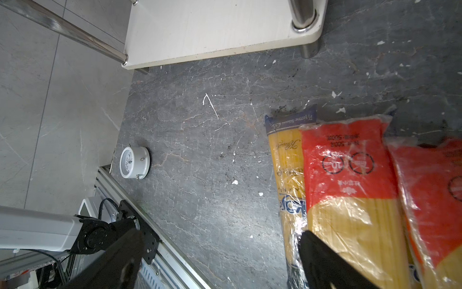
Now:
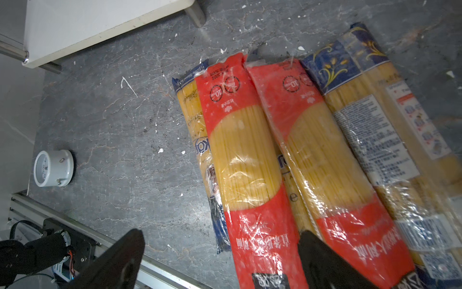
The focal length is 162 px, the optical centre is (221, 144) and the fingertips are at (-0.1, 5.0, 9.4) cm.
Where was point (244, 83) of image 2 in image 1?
[381, 166]
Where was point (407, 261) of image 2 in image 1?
out of view
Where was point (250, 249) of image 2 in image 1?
out of view
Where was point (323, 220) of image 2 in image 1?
out of view
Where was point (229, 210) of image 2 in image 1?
out of view
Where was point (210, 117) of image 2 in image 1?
[317, 187]
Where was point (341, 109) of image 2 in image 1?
out of view
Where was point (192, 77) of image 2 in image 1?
[295, 124]
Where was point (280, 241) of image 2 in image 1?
out of view
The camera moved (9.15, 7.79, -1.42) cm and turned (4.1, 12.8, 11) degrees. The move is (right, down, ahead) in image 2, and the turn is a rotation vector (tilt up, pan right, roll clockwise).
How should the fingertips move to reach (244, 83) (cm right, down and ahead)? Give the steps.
Match in image 1: (381, 166)
Lens distortion: small
With the camera's turn undone = (381, 166) rotated by (-4.1, -12.8, -11) degrees = (324, 150)
Disparity in x = 324 - 244 = 80 px
Pixels from centre = 324 - 221 = 103 px
Depth = (focal length × move right - pixels from centre × move ahead) / disparity = (162 × 9.15 - 103 × (-1.42)) / 80 = (1482.3 - (-146.26)) / 80 = 1628.56 / 80 = 20.4 cm
Right of the camera ≈ 3.0 cm
Down from the camera ≈ -7.2 cm
Offset = (right, down, depth) - fingertips = (3.0, -7.2, 20.4) - (-0.1, 5.0, 9.4) = (3.1, -12.2, 11.0) cm
Between the fingers? no
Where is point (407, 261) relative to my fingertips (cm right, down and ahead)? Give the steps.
Match in image 1: out of view, so can't triangulate
Depth ≈ 15.5 cm
Right of the camera ≈ 17.9 cm
Down from the camera ≈ 10.4 cm
Offset = (right, down, depth) - fingertips = (17.9, 10.4, 15.5) - (-0.1, 5.0, 9.4) = (18.0, 5.4, 6.1) cm
Between the fingers? no
